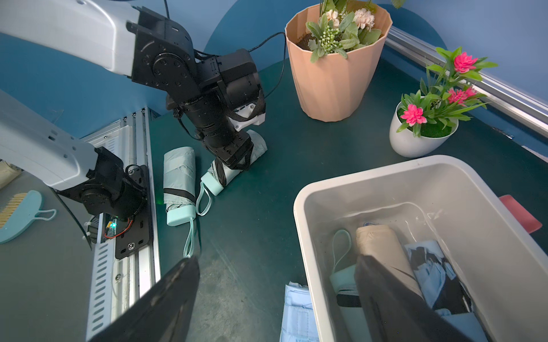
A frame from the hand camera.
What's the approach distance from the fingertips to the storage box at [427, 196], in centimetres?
17.4 centimetres
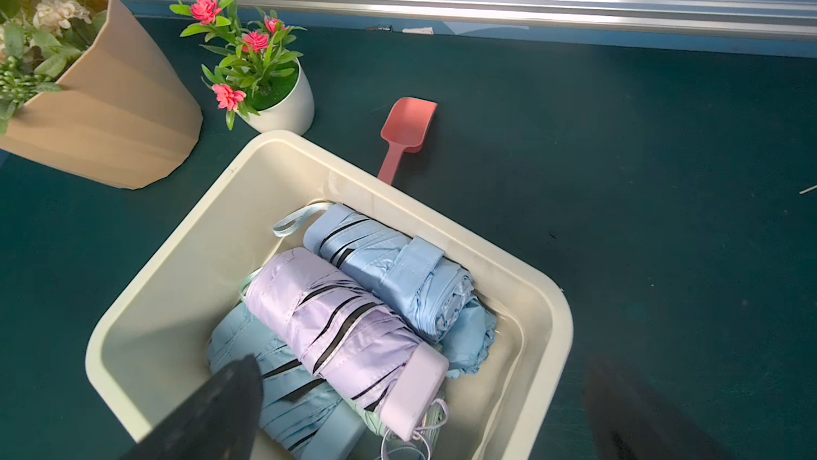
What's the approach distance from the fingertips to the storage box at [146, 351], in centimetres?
14.2 centimetres
